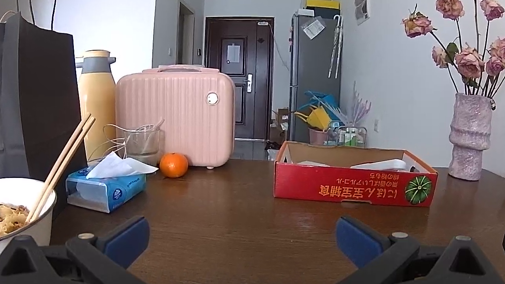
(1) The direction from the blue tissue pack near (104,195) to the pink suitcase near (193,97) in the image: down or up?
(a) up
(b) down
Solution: (a) up
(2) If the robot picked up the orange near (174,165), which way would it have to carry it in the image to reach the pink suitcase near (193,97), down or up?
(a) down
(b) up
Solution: (b) up
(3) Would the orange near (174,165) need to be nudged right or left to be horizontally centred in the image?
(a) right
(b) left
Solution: (a) right
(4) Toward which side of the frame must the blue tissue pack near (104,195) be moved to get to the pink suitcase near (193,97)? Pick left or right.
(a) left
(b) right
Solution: (b) right
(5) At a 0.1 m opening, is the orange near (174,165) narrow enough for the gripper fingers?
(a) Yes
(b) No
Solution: (a) Yes
